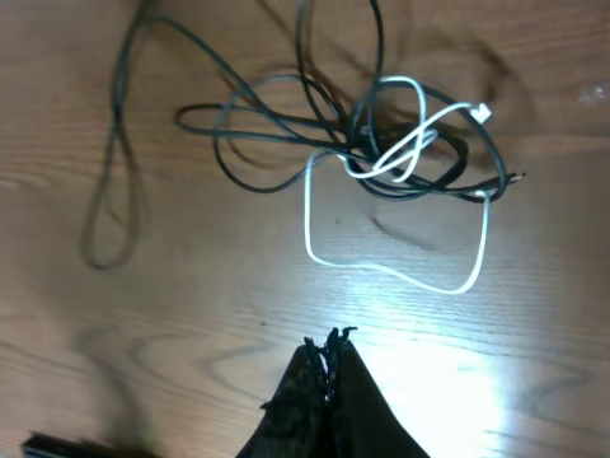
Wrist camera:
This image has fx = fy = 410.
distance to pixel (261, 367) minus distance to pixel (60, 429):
-0.166 metres.
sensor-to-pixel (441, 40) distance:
0.314 metres.
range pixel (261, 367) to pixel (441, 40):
0.361 metres.
